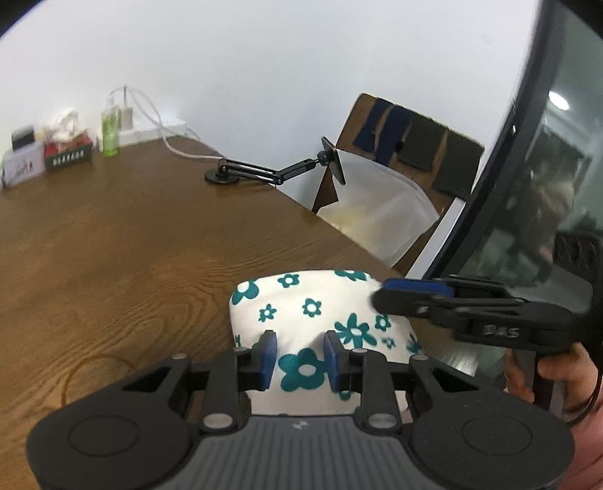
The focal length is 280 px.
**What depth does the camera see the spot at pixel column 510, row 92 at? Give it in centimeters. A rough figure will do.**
approximately 59 centimeters

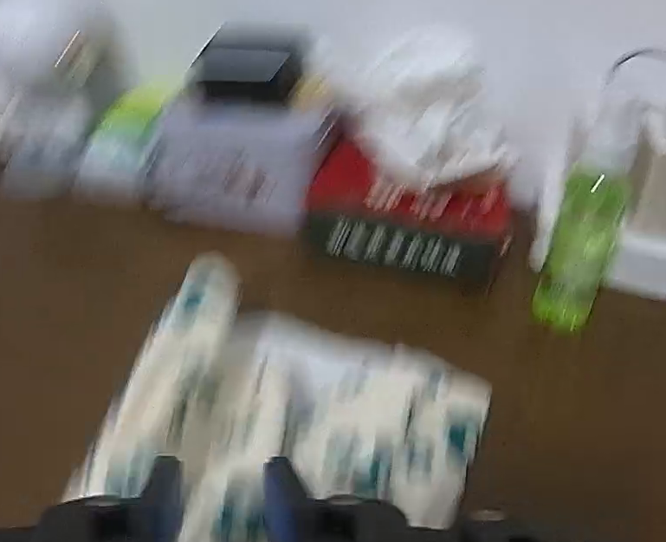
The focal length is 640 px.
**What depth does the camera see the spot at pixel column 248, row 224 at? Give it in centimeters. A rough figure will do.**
approximately 37 centimeters

